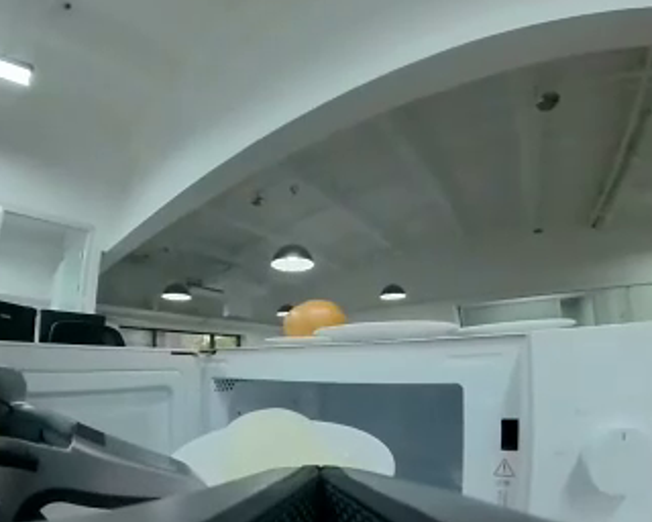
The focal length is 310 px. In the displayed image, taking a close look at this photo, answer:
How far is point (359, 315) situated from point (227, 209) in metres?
3.096

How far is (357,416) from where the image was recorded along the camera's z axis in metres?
0.472

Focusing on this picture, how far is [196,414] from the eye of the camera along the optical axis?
0.991 ft

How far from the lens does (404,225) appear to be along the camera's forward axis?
4571 mm

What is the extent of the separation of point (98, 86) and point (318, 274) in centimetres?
442.9

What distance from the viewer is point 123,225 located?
2.665m

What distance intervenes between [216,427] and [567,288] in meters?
5.420

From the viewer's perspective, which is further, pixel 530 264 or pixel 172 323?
pixel 172 323

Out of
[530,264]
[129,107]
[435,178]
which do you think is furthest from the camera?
[530,264]

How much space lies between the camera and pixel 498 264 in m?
4.662

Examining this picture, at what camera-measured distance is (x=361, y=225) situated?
449.1 centimetres

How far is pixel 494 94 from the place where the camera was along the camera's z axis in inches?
95.92

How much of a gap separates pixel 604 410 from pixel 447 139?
3379 millimetres

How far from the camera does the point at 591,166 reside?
9.650ft

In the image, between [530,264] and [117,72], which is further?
[530,264]

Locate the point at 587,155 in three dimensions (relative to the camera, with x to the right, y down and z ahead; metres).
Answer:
(2.874, -1.296, 2.825)

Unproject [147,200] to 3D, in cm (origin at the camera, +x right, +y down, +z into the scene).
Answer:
(-149.2, -54.9, 242.6)

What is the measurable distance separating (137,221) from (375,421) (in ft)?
8.810

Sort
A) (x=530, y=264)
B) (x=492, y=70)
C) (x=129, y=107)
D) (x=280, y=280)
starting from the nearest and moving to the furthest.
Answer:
(x=492, y=70)
(x=129, y=107)
(x=530, y=264)
(x=280, y=280)

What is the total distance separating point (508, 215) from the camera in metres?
4.086

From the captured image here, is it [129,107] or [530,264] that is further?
[530,264]

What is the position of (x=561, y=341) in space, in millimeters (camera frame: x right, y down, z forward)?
(134, 41, 145)

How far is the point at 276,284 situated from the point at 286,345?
576.5cm
